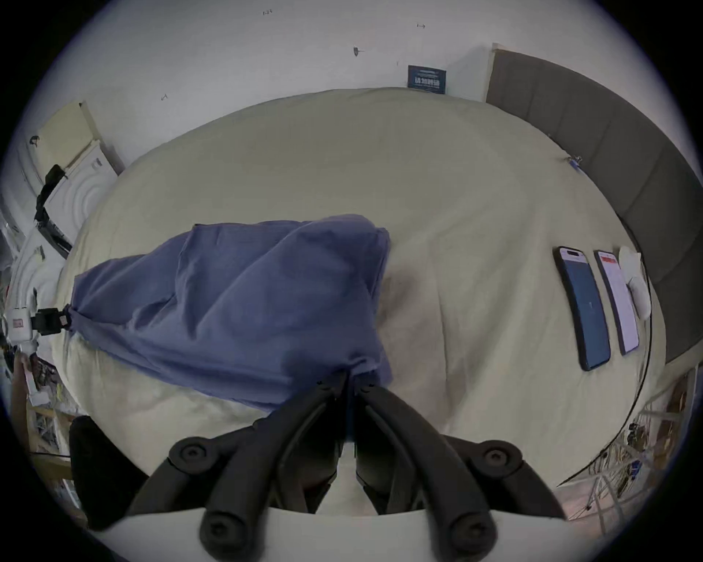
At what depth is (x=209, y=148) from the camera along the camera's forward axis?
1.215 feet

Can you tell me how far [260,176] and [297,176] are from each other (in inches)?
2.44

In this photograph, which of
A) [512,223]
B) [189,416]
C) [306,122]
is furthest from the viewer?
[306,122]

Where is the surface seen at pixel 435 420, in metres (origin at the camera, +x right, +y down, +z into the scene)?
(0.057, 0.095, 0.113)

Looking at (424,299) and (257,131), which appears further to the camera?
(257,131)

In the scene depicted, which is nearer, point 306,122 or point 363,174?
point 363,174

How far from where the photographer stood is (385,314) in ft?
0.50

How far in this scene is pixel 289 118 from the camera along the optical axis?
39.4 centimetres

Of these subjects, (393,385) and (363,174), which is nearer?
(393,385)

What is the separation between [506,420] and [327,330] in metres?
0.15

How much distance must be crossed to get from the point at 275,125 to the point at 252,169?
0.732ft

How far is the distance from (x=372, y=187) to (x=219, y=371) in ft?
0.76

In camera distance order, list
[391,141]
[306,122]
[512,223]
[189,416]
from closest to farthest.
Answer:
[189,416], [512,223], [391,141], [306,122]

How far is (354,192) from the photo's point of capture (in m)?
0.22

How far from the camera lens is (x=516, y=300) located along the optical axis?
148mm

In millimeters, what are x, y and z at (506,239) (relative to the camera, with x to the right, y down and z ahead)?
(164, -44, 178)

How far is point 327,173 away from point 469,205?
0.576ft

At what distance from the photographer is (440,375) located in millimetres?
128

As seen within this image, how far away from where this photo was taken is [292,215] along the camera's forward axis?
0.21 m

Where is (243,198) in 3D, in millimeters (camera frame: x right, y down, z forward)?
(-140, -108, 233)

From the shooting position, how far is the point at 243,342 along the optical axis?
12.3cm

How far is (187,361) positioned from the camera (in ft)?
0.42

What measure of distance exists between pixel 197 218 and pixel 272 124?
0.33m
